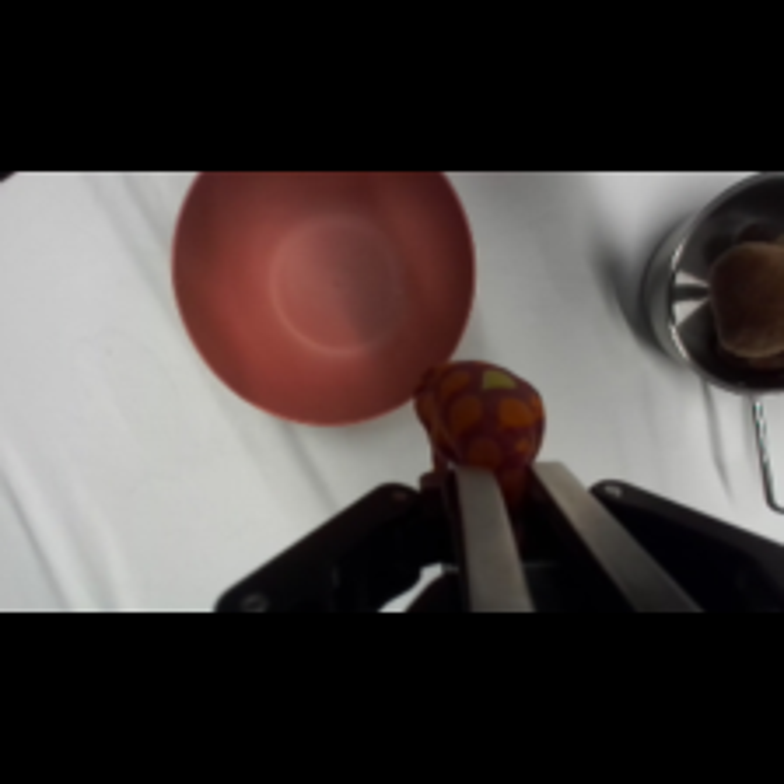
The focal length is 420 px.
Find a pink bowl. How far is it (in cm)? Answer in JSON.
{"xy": [323, 288], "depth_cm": 29.9}
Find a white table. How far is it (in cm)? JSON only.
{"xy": [106, 474], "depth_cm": 33.0}
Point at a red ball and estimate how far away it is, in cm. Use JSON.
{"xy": [481, 414], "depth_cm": 12.5}
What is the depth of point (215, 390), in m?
0.32
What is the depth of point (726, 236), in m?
0.29
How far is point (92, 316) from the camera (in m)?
0.31
